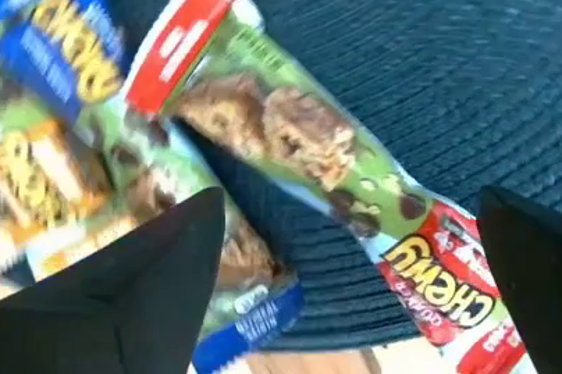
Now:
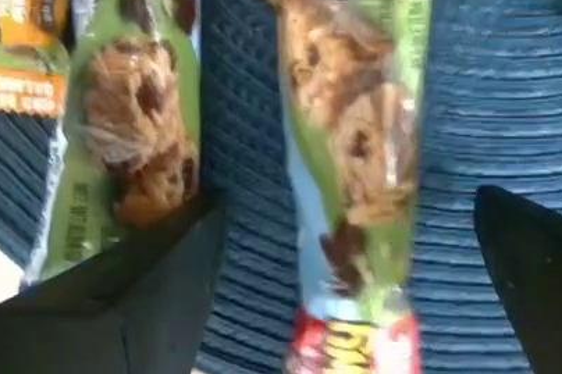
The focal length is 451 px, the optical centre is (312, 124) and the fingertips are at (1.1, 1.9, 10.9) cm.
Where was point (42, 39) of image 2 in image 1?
[101, 199]
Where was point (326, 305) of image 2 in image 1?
[375, 249]
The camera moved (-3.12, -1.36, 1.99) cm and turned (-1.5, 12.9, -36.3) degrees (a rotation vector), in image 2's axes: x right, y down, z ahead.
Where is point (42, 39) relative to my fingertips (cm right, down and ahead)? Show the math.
Match in image 1: (101, 199)
Lens distortion: small
With the camera's turn undone = (101, 199) rotated by (1.5, -12.9, 36.3) degrees = (-34, 3)
Disparity in x = -34 - 42 = -76 px
Pixels from centre = -34 - 312 = -346 px
Depth = (focal length × move right - pixels from centre × move ahead) / disparity = (451 × (-3.12) - (-346) × 1.99) / (-76) = (-1407.12 - (-688.54)) / (-76) = -718.58 / (-76) = 9.5 cm
Right of the camera = (x - centre x) × depth / focal length = (42 - 312) × 9.5 / 451 = -5.7 cm
Down from the camera = (y - centre y) × depth / focal length = (39 - 124) × 9.5 / 451 = -1.8 cm
Offset = (right, down, depth) - fingertips = (-5.7, -1.8, 9.5) - (1.1, 1.9, 10.9) = (-6.8, -3.7, -1.4) cm
Between the fingers? no
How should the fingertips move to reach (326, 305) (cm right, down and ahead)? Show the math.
Match in image 1: (375, 249)
Lens distortion: small
With the camera's turn undone = (375, 249) rotated by (1.5, -12.9, 36.3) degrees = (196, 220)
Disparity in x = 196 - 326 = -130 px
Pixels from centre = 196 - 312 = -116 px
Depth = (focal length × move right - pixels from centre × move ahead) / disparity = (451 × (-3.12) - (-116) × 1.99) / (-130) = (-1407.12 - (-230.84)) / (-130) = -1176.28 / (-130) = 9.0 cm
Right of the camera = (x - centre x) × depth / focal length = (326 - 312) × 9.0 / 451 = 0.3 cm
Down from the camera = (y - centre y) × depth / focal length = (305 - 124) × 9.0 / 451 = 3.6 cm
Offset = (right, down, depth) - fingertips = (0.3, 3.6, 9.0) - (1.1, 1.9, 10.9) = (-0.8, 1.7, -1.9) cm
Between the fingers? maybe
